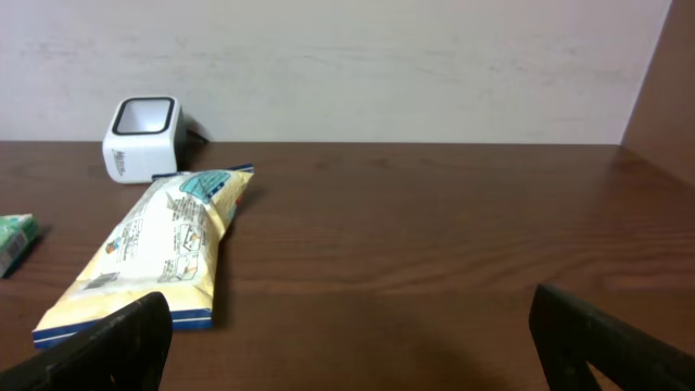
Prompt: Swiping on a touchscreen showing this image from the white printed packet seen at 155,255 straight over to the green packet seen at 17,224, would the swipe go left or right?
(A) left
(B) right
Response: (A)

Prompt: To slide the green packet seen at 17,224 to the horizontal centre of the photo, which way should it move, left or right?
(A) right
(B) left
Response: (A)

